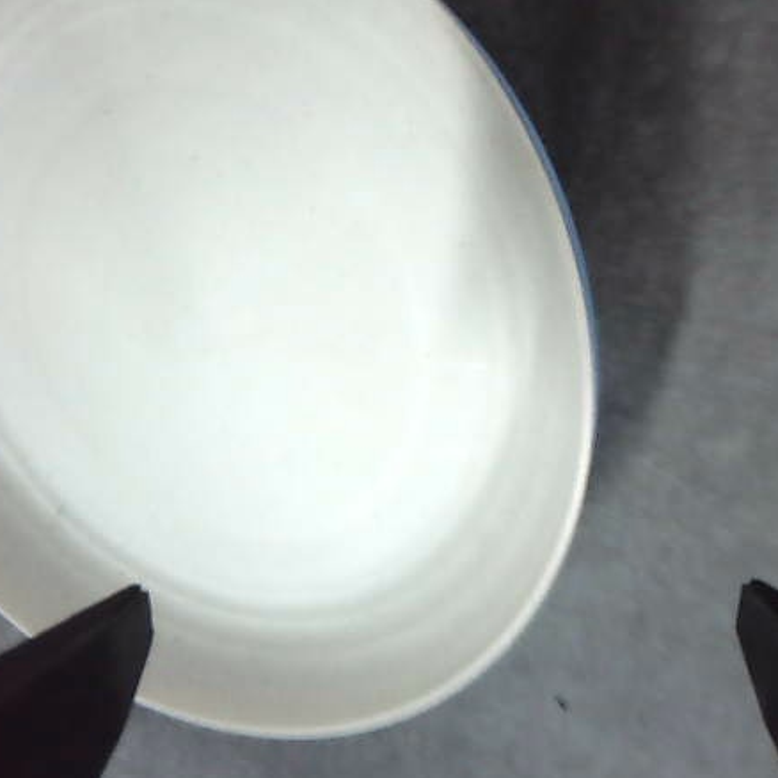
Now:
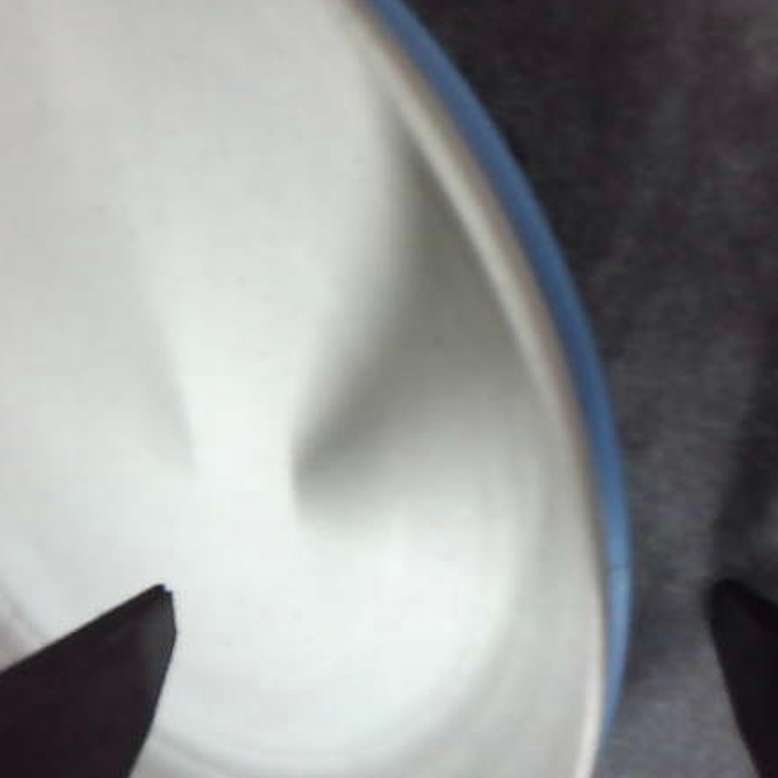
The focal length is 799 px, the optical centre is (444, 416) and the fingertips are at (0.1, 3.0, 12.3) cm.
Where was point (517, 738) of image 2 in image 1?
[513, 524]
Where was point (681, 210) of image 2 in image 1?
[611, 158]
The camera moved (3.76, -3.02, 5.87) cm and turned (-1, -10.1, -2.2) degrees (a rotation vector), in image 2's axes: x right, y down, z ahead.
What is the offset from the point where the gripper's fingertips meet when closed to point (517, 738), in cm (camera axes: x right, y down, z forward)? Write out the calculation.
In image 1: (513, 524)
Lens distortion: small
With the camera's turn undone = (513, 524) rotated by (1, 10.1, 2.2) degrees = (654, 518)
Disparity in y = 518 - 738 = -220 px
Pixels from centre = 518 - 416 = 102 px
Depth = (focal length × move down - pixels from centre × move ahead) / disparity = (799 × (-3.02) - 102 × 5.87) / (-220) = (-2412.98 - 598.74) / (-220) = -3011.72 / (-220) = 13.7 cm
Right of the camera = (x - centre x) × depth / focal length = (517 - 444) × 13.7 / 799 = 1.3 cm
Down from the camera = (y - centre y) × depth / focal length = (738 - 416) × 13.7 / 799 = 5.5 cm
From the fingertips = (right, down, depth) - fingertips = (1.3, 5.5, 13.7) - (0.1, 3.0, 12.3) = (1.2, 2.5, 1.4) cm
Between the fingers? no
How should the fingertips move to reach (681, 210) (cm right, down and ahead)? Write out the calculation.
In image 1: (611, 158)
Lens distortion: small
With the camera's turn undone = (611, 158) rotated by (1, 10.1, 2.2) degrees = (778, 137)
Disparity in x = 778 - 681 = 97 px
Pixels from centre = 778 - 444 = 334 px
Depth = (focal length × move right - pixels from centre × move ahead) / disparity = (799 × 3.76 - 334 × 5.87) / 97 = (3004.24 - 1960.58) / 97 = 1043.66 / 97 = 10.8 cm
Right of the camera = (x - centre x) × depth / focal length = (681 - 444) × 10.8 / 799 = 3.2 cm
Down from the camera = (y - centre y) × depth / focal length = (210 - 416) × 10.8 / 799 = -2.8 cm
From the fingertips = (right, down, depth) - fingertips = (3.2, -2.8, 10.8) - (0.1, 3.0, 12.3) = (3.1, -5.8, -1.5) cm
Between the fingers? no
